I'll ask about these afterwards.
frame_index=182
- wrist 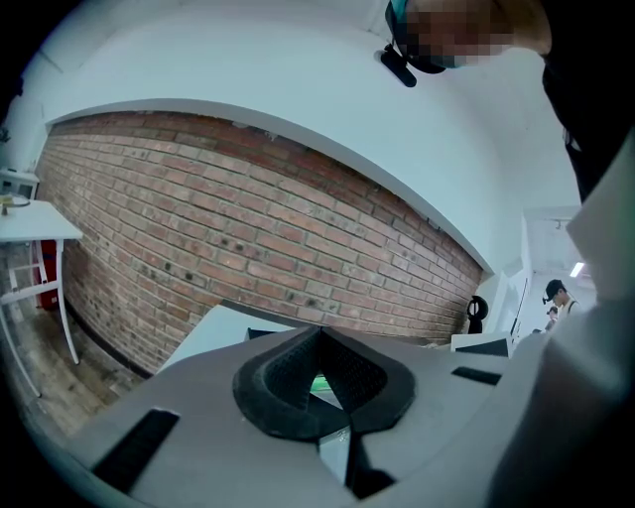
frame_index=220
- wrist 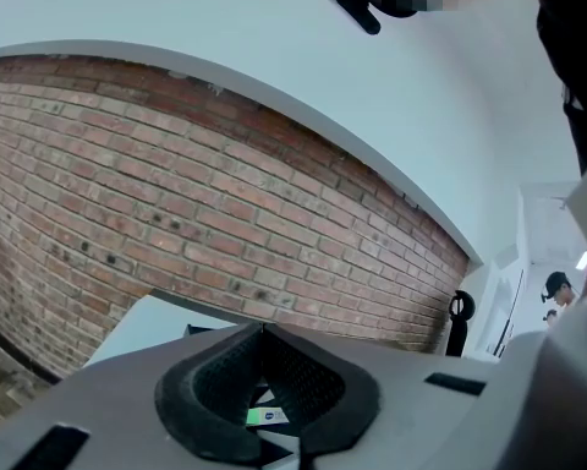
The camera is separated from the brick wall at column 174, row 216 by 465 mm.
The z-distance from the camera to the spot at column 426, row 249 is 930 mm.
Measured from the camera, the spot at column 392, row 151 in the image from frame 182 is 485 mm away.
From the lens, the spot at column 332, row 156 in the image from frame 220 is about 653 mm away.
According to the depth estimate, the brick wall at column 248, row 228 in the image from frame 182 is 514 mm from the camera.
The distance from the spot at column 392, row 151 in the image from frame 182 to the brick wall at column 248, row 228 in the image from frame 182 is 628 mm.
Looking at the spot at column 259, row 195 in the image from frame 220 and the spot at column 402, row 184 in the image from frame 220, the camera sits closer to the spot at column 259, row 195 in the image from frame 220.
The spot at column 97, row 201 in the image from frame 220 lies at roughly 362 mm from the camera.
